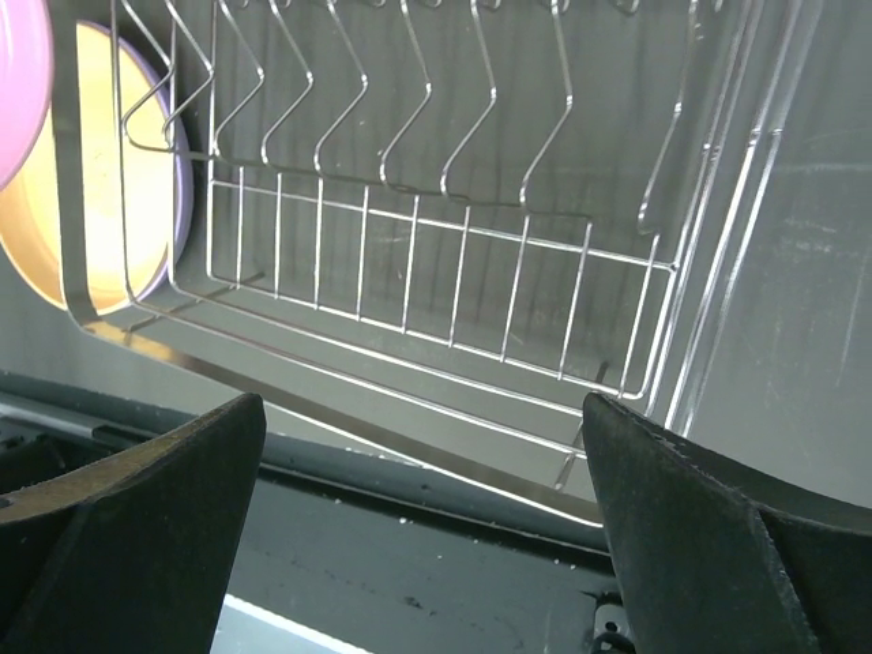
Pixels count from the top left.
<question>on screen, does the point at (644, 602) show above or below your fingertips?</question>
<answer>below</answer>
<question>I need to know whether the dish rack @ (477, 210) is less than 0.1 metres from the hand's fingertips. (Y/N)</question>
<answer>N</answer>
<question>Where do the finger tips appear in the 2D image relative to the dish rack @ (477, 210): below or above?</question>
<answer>below</answer>
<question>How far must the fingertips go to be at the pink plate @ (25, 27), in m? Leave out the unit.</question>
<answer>0.260</answer>
